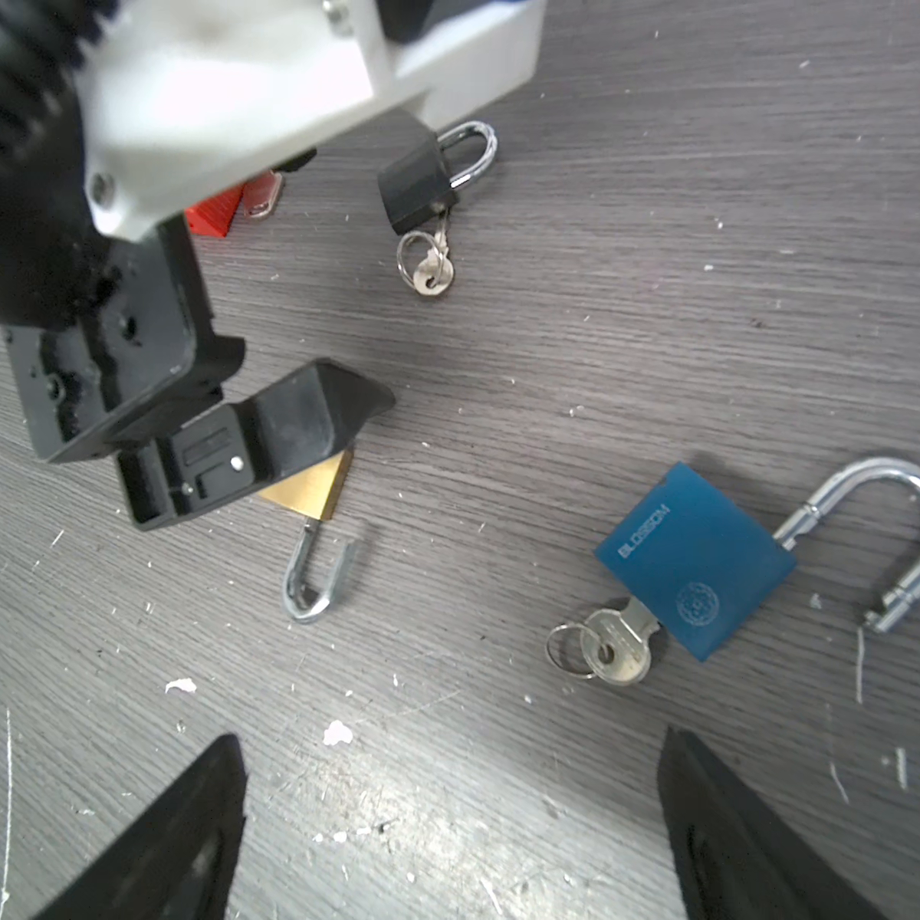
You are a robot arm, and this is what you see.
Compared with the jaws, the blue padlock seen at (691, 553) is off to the right.
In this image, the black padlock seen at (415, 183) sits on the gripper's left.
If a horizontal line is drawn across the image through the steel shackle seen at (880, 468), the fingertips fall below it.
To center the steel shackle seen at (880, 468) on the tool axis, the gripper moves 4 in to the right and 1 in up.
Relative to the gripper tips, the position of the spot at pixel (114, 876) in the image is lower.
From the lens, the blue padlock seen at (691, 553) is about 5 in away.
